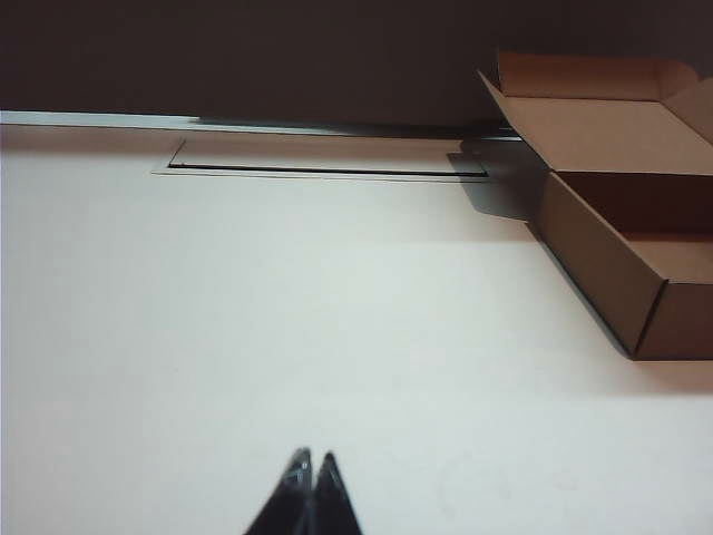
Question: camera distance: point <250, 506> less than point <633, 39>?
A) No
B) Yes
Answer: B)

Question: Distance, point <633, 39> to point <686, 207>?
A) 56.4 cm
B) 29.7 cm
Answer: B)

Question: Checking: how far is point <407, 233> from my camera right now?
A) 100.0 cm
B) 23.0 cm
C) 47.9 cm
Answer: C)

